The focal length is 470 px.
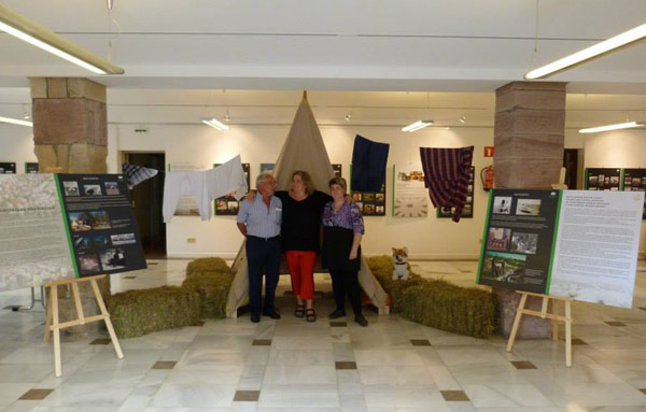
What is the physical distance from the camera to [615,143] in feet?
27.6

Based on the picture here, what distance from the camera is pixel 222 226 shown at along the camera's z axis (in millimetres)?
8312

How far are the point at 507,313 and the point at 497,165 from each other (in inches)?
53.4

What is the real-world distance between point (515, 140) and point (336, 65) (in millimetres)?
1695

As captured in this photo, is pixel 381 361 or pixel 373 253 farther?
pixel 373 253

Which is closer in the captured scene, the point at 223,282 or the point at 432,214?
the point at 223,282

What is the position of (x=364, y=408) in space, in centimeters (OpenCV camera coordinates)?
(26, 125, 289)

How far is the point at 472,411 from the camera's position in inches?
113

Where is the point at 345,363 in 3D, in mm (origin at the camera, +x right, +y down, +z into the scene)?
(171, 1218, 3619)

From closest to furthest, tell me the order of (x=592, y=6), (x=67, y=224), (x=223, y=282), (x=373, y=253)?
(x=592, y=6) → (x=67, y=224) → (x=223, y=282) → (x=373, y=253)

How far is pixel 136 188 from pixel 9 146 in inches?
97.0

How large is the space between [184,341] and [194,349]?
0.75 feet

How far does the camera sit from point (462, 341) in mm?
4125

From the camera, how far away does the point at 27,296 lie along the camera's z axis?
5559 mm

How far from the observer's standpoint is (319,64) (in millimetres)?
4027

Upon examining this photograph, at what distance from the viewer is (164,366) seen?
3.54 meters

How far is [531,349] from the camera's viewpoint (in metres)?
3.93

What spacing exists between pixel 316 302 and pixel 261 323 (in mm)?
955

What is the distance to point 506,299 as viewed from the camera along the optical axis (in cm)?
422

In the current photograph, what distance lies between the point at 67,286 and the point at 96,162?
1.12 m

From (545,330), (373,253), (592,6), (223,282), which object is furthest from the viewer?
(373,253)

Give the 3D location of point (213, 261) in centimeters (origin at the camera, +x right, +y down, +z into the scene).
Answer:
(-141, 72, 604)

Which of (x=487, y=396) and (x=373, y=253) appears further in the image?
(x=373, y=253)
